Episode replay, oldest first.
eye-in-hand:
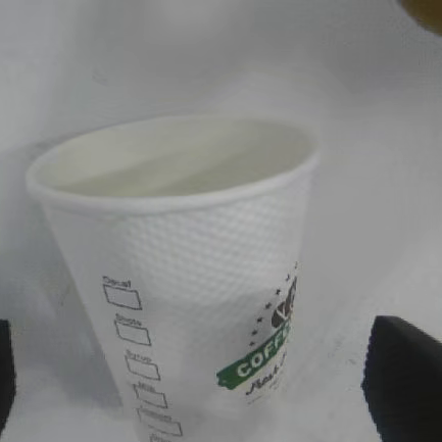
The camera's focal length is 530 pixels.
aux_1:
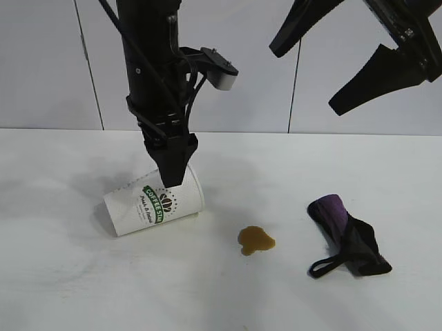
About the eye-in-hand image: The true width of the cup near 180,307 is 7 centimeters.
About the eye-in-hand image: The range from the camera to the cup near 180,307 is 14 centimeters.
